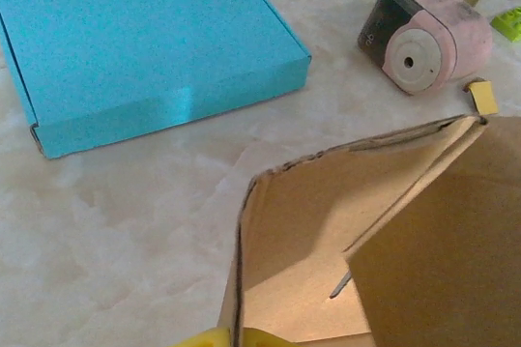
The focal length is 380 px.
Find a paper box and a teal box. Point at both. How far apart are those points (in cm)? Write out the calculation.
Paper box: pixel (431, 209), depth ~ 9.4 cm
Teal box: pixel (117, 57), depth ~ 25.1 cm
Difference across the image ~ 16.1 cm
Depth difference = 25.1 - 9.4 = 15.7 cm
Distance = sqrt(difference across the image**2 + depth difference**2) = sqrt(16.1**2 + 15.7**2) = 22.5 cm
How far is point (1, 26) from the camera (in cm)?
25.3
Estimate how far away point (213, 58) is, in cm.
26.3
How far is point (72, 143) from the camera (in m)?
0.24
